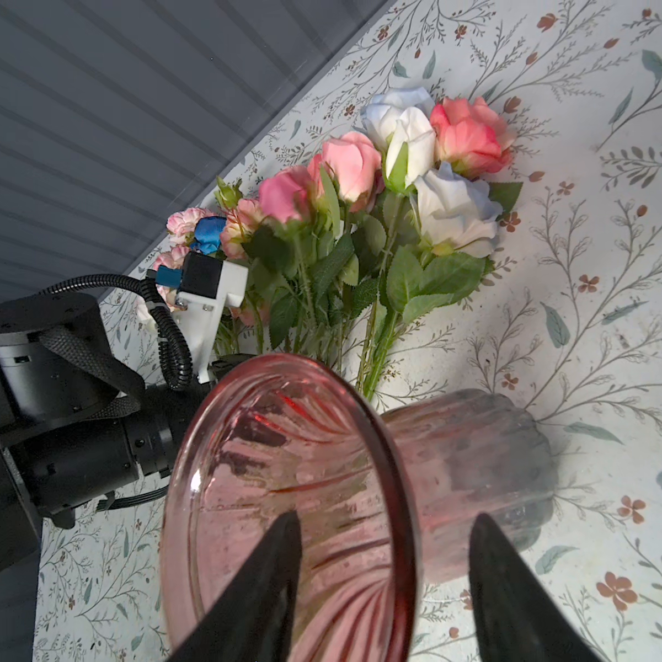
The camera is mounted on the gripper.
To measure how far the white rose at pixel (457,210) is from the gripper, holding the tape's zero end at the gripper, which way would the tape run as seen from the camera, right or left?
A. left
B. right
B
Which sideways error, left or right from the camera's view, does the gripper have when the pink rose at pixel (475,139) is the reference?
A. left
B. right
A
